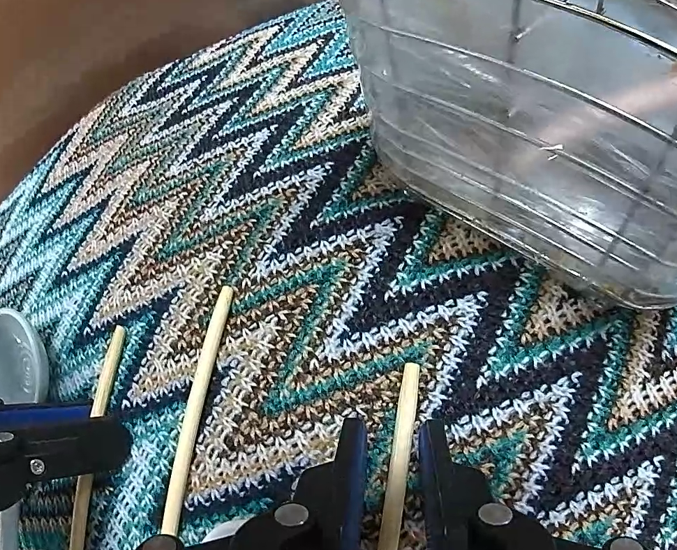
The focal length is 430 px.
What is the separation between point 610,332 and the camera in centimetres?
12.0

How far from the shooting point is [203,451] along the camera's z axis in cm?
12.7

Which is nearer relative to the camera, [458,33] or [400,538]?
[458,33]

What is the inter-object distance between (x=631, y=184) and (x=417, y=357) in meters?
0.080

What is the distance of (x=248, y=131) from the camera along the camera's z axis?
0.640 feet

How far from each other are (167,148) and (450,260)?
0.154 metres

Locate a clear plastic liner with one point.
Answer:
(585, 141)

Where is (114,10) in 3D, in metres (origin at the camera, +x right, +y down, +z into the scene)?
(-0.154, -0.179, 0.220)

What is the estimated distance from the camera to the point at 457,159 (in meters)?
0.121

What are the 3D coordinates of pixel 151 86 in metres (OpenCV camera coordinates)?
(-0.119, -0.120, 0.234)

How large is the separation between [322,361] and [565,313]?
0.265ft

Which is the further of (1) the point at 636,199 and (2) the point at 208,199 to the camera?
(2) the point at 208,199

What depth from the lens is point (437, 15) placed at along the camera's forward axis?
0.273 feet

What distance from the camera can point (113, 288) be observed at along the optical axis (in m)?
0.167

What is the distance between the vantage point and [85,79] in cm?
25.1

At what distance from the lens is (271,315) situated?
14.5 cm

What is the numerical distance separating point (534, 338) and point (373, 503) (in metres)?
0.071

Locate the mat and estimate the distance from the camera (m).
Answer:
(661, 406), 0.103 m

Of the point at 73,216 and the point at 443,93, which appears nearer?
the point at 443,93
